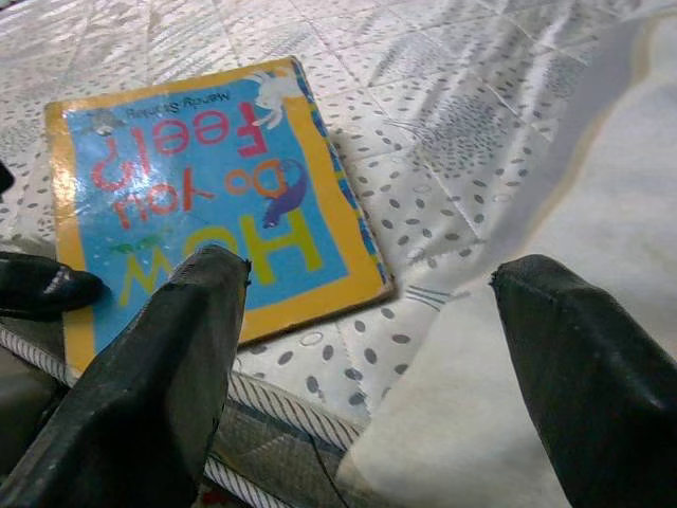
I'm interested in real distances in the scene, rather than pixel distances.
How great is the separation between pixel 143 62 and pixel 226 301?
1.702 feet

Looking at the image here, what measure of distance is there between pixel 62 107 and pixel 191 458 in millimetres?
298

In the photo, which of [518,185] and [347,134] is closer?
[518,185]

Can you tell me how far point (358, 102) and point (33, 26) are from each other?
62.0 centimetres

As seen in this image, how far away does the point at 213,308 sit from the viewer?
7.6 centimetres

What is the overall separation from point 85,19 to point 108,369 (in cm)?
80.4

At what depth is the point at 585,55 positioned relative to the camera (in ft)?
1.307

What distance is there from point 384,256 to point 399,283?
2.2 cm

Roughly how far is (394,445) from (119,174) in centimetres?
22.8

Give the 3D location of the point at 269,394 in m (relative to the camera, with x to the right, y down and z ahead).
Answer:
(-0.034, 0.068, 0.202)

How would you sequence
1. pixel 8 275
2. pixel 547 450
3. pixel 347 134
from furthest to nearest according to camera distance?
pixel 347 134
pixel 8 275
pixel 547 450

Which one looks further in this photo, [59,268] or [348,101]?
[348,101]

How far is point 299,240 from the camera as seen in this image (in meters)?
0.250

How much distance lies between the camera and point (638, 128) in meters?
0.135

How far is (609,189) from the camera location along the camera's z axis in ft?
0.435

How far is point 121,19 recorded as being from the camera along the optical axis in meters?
0.640

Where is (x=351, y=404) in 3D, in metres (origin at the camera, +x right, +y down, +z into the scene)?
(0.005, 0.070, 0.194)

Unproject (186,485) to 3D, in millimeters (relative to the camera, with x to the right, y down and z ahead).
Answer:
(-24, 37, 68)

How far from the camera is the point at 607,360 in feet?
0.206

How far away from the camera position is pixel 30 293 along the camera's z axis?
0.214m

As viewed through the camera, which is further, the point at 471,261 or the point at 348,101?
the point at 348,101

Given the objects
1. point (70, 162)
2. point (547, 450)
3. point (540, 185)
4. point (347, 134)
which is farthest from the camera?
point (347, 134)

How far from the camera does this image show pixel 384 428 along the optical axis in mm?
153
